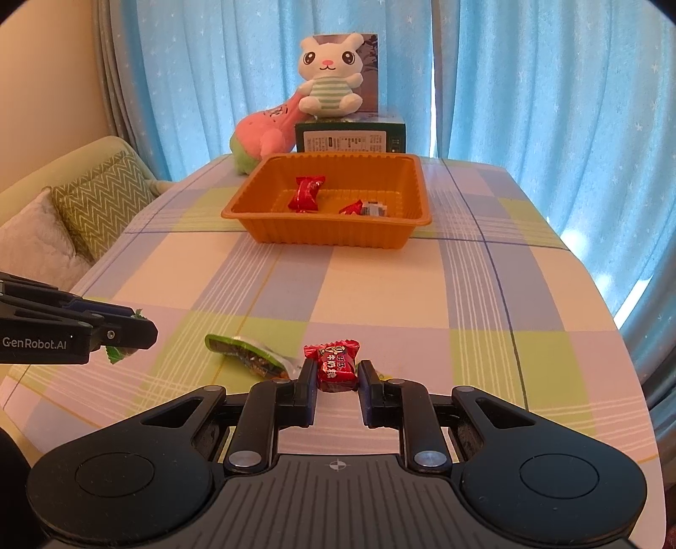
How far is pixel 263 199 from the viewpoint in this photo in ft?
1.599

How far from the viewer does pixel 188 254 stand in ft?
1.438

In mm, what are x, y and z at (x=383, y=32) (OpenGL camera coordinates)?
(125, 689, -625)

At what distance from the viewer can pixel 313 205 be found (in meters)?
0.491

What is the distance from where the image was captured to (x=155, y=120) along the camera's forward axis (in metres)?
1.125

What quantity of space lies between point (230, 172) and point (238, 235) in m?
0.304

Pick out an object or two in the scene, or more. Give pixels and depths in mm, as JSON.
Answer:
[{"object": "red-wrapped candy", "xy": [336, 366], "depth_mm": 138}]

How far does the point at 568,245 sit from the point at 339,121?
2.515 feet

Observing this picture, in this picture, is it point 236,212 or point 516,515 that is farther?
point 236,212

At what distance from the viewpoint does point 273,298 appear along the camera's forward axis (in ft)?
1.176

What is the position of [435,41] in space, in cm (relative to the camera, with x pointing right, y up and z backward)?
(23.6, 59.8, -55.1)

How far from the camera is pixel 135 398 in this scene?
256mm

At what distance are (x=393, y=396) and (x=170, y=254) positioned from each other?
1.486 ft

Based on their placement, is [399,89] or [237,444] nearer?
[237,444]

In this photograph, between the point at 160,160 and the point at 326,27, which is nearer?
the point at 326,27

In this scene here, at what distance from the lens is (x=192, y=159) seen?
3.967 ft

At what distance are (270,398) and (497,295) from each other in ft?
1.100

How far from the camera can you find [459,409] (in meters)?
0.080
